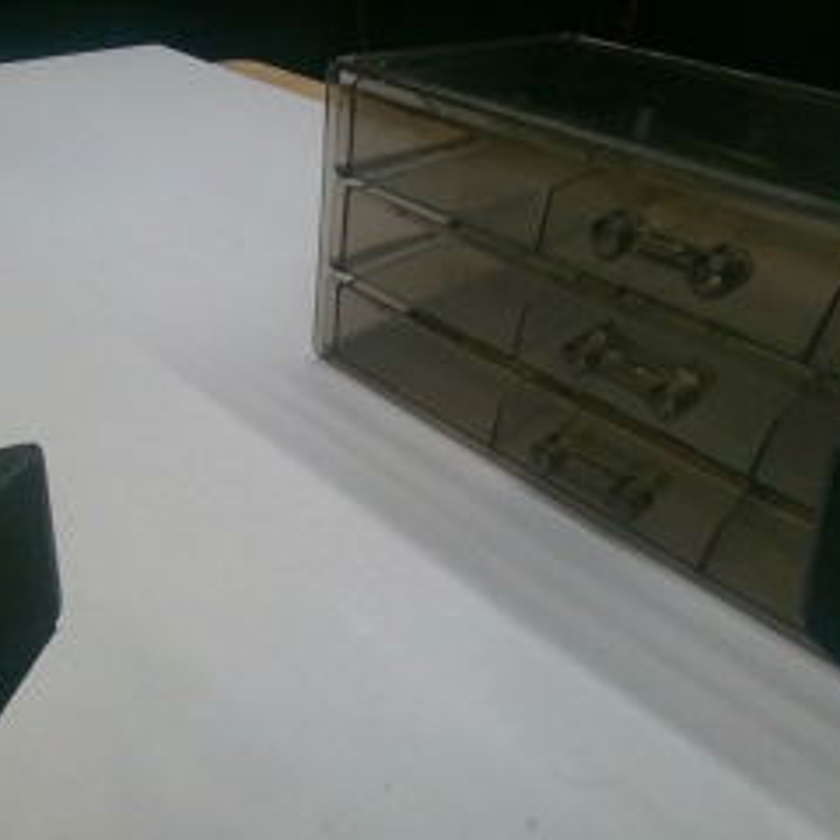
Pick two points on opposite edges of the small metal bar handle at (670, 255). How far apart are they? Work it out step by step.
Real span ≈ 3.6 cm
Edge pixels: (593, 231), (747, 279)
Span in pixels = √((747 − 593)² + (279 − 231)²) = 161 px
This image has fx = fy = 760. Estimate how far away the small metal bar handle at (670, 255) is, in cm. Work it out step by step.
Distance from the camera = focal length × real span ÷ span in pixels = 760 × 3.6 ÷ 161 = 17.0 cm
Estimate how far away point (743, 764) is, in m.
0.165
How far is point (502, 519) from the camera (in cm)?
22.1
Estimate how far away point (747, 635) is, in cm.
19.3
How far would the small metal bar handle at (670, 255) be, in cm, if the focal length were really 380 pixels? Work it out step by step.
Distance from the camera = focal length × real span ÷ span in pixels = 380 × 3.6 ÷ 161 = 8.5 cm
